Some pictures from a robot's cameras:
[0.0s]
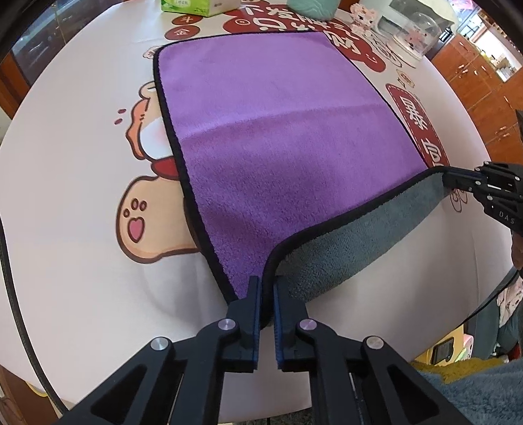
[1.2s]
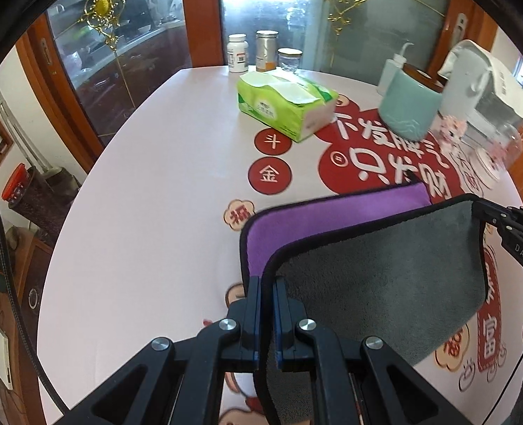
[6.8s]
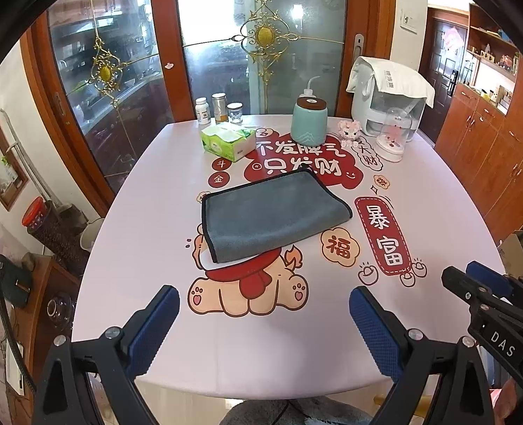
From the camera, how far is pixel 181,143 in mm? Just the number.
691
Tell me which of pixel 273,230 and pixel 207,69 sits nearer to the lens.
pixel 273,230
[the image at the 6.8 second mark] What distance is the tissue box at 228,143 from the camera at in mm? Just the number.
548
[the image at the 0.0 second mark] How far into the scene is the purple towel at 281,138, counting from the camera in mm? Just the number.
185
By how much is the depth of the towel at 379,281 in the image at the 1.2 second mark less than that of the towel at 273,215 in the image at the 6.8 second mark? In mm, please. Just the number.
309
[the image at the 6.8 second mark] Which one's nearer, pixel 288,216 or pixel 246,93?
pixel 288,216
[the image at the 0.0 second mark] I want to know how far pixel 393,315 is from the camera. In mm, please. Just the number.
160
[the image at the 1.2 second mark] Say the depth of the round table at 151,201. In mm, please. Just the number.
253
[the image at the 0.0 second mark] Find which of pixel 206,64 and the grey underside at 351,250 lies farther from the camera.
pixel 206,64
